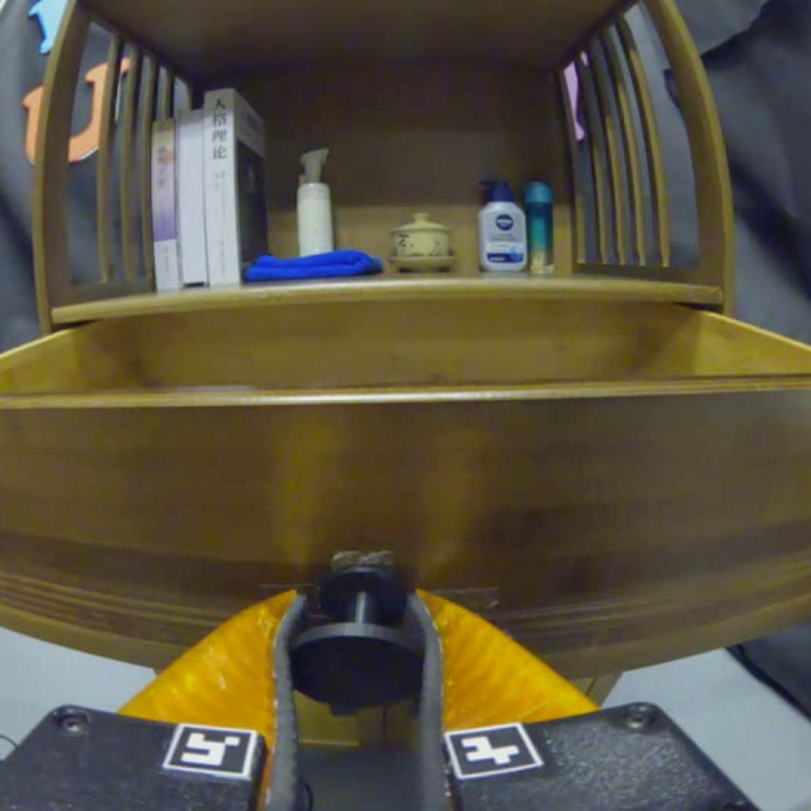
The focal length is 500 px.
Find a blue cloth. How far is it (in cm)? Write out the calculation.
Pixel: (346, 263)
Endpoints: (245, 269), (379, 261)
Size in the image = √((379 - 245)² + (269 - 261)²) = 134 px
Actual size ≈ 14.3 cm
Depth = focal length · actual size / size in the image = 500 · 14.3 / 134 = 53.4 cm
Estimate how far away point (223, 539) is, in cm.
14.1
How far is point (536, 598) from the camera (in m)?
0.141
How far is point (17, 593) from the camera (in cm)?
15.6
